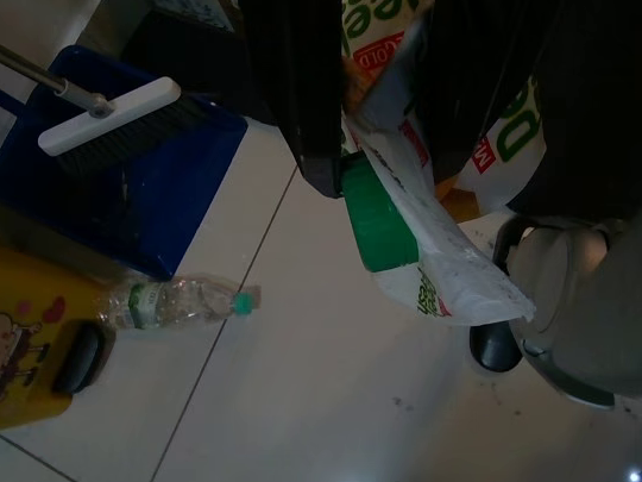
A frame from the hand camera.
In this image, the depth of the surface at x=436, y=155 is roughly 83 millimeters.
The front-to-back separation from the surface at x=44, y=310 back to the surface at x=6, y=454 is 106 millimeters.
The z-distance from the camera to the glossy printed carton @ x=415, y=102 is 82 millimeters.
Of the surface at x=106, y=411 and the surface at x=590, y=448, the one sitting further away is the surface at x=106, y=411.
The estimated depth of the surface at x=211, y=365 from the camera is 630 millimeters.
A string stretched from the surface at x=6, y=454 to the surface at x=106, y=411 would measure 153 millimeters.
